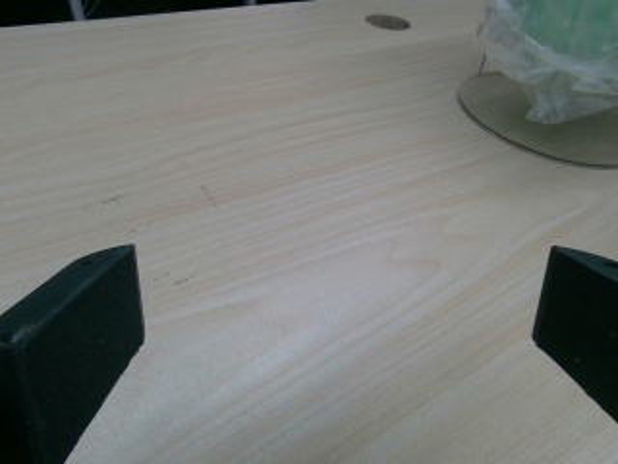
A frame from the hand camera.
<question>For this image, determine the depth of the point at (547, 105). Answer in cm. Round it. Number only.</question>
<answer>28</answer>
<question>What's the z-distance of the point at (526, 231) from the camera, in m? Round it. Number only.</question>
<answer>0.23</answer>
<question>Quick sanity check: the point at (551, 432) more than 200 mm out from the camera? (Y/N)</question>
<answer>N</answer>
